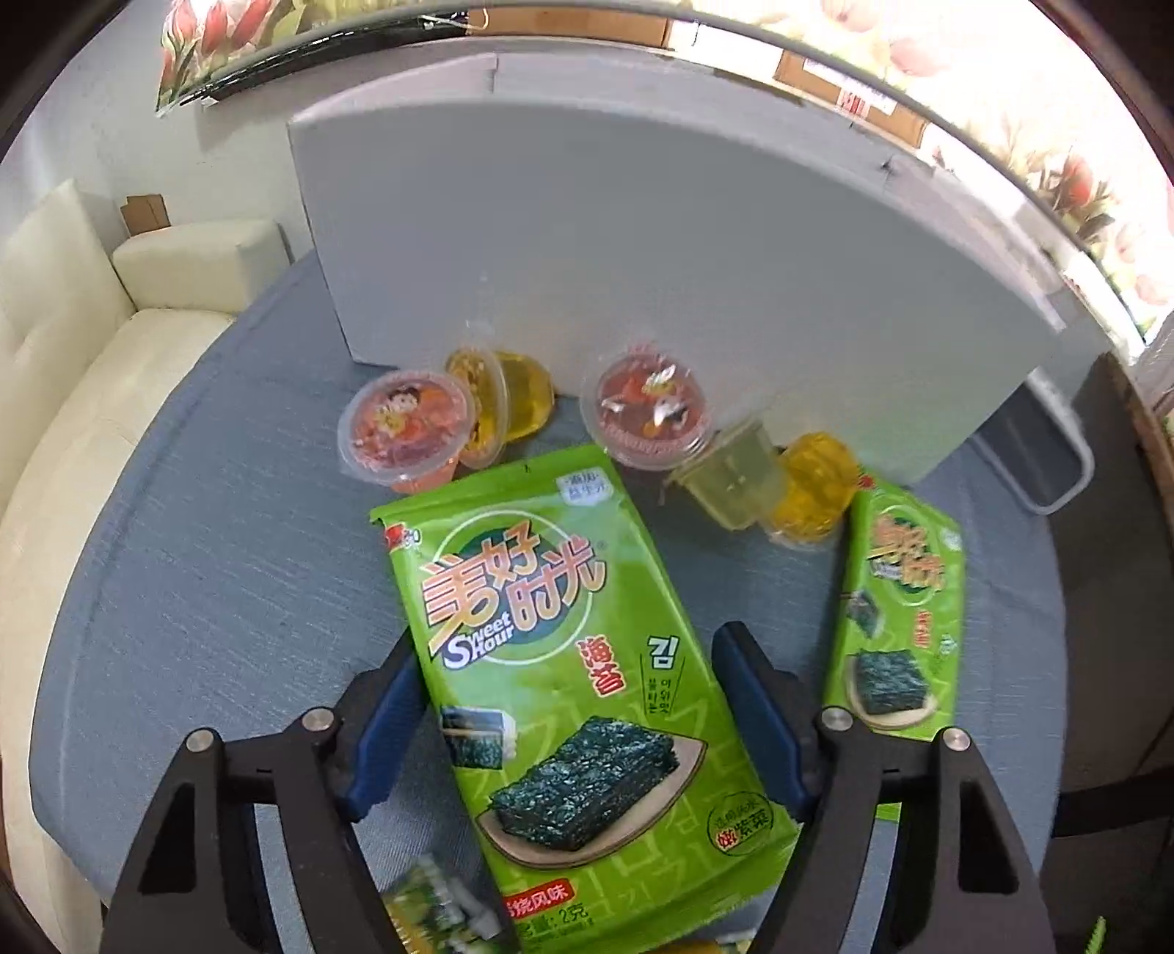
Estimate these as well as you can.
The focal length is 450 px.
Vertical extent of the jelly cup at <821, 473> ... 2.9cm
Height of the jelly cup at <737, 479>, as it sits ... 3.2cm
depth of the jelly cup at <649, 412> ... 14.8cm
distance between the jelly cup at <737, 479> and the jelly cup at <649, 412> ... 3.9cm
